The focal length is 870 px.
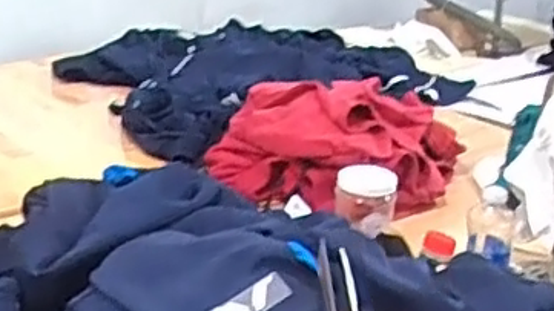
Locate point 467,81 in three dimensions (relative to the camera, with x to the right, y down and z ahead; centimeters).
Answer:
(48.0, -18.6, 216.2)

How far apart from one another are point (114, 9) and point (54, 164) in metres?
1.22

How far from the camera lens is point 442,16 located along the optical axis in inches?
96.84

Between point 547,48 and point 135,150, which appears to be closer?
point 135,150

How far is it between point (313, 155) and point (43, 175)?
481 mm

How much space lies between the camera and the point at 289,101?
155.8cm

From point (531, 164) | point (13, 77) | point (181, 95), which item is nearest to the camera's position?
point (531, 164)

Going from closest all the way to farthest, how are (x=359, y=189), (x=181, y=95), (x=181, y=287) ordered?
(x=181, y=287) < (x=359, y=189) < (x=181, y=95)

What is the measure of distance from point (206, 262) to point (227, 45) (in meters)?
1.45

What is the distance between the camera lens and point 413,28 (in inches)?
97.83

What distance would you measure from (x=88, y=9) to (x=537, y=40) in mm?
1375

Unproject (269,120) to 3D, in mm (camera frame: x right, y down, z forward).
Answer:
(-13, -63, 1546)

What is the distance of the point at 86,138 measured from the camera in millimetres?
1749

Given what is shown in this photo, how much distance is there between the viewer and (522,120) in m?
1.18

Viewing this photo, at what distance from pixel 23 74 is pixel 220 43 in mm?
448

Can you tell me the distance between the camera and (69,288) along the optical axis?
756mm

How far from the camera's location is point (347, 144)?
143.6cm

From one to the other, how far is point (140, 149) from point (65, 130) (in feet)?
0.56

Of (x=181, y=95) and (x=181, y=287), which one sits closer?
(x=181, y=287)

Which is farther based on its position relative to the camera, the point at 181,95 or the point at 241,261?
the point at 181,95

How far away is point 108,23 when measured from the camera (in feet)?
9.00

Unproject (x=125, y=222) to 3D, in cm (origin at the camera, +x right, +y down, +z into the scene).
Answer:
(-13.0, 5.8, 75.5)

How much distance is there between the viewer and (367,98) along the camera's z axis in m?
1.58
